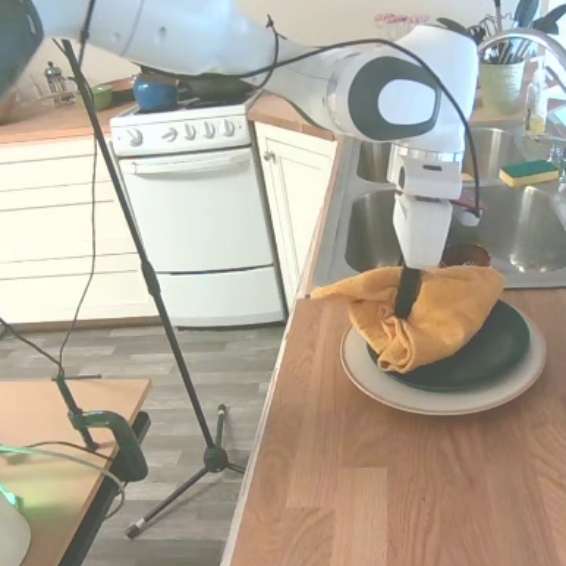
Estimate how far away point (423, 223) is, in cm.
62.6
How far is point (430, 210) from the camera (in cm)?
62.5
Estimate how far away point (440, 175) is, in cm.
63.3
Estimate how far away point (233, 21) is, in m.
0.503
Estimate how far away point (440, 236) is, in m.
0.629
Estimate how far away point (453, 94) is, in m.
0.627
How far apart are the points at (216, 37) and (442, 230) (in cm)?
30.2
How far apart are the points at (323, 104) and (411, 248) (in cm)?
18.9
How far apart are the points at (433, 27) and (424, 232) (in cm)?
22.1
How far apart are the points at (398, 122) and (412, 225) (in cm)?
11.1
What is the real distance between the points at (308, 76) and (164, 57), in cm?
21.5
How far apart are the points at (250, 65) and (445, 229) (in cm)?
27.7
